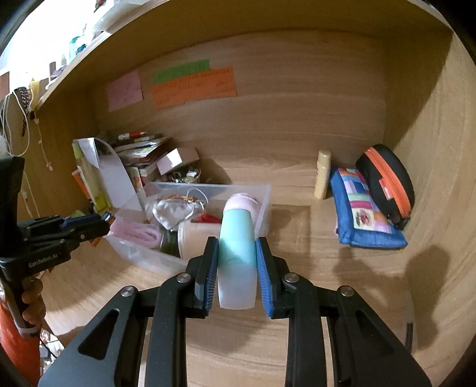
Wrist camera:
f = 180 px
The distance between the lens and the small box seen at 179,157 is 14.4 in.
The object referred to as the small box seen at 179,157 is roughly 3.8 in long.
